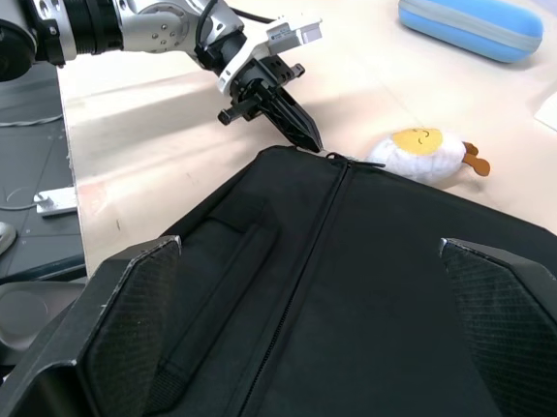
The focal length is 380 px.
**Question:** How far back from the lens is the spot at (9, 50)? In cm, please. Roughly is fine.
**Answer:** About 27 cm from the camera.

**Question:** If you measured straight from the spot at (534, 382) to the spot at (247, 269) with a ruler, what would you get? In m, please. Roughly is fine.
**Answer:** Straight line: 0.23 m.

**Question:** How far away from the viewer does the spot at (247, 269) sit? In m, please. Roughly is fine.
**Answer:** The depth is 0.29 m.

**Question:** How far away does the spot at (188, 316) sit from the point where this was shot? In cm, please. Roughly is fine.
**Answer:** That's 26 cm.

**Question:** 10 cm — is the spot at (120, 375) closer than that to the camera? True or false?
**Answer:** True

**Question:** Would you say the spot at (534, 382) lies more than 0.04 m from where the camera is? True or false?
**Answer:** True

